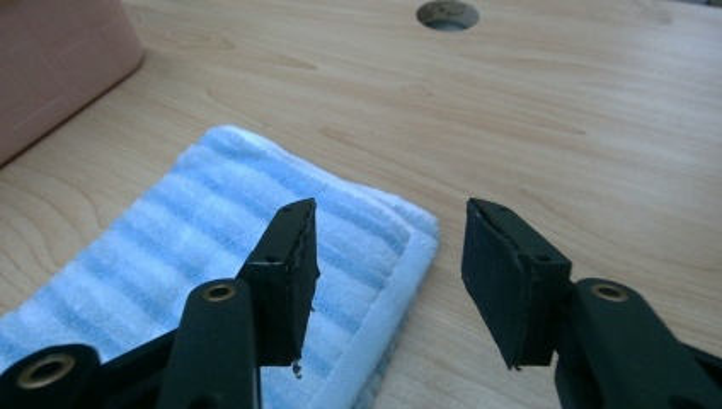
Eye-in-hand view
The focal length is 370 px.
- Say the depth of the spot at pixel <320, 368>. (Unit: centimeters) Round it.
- 13 centimeters
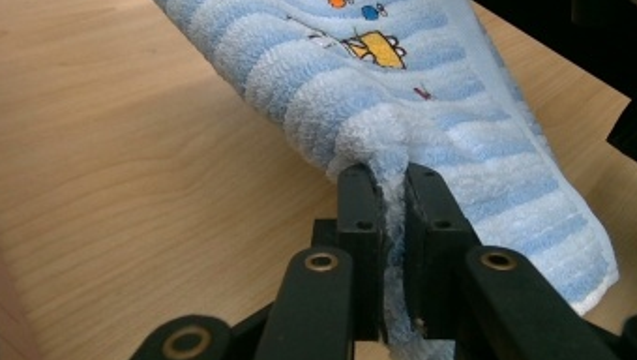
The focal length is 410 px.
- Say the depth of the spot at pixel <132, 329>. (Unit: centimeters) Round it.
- 18 centimeters
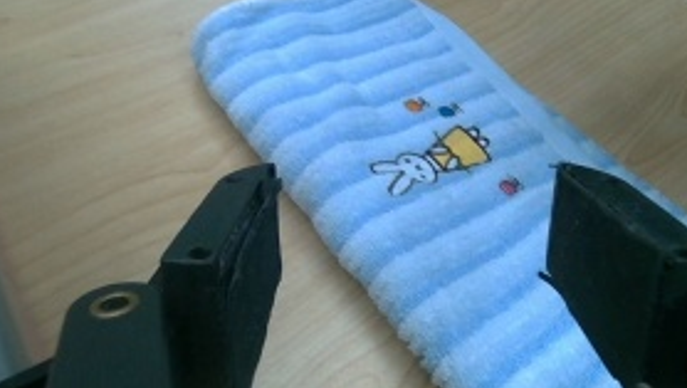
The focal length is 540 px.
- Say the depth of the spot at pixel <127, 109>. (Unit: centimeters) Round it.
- 27 centimeters
